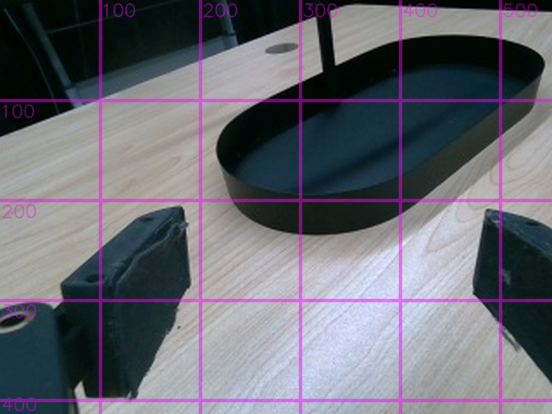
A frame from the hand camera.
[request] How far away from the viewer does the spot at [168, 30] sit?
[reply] Approximately 1.539 m
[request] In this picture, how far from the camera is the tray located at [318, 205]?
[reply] Approximately 0.211 m
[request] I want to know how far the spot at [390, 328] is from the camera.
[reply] Approximately 0.165 m
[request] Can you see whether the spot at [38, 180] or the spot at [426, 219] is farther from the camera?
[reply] The spot at [38, 180]
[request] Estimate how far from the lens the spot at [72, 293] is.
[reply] Approximately 0.065 m
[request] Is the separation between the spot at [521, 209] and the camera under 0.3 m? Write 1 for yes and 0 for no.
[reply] 1
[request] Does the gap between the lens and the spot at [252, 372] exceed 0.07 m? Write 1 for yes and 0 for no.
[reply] 1
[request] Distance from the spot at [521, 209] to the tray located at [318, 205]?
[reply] Approximately 0.117 m
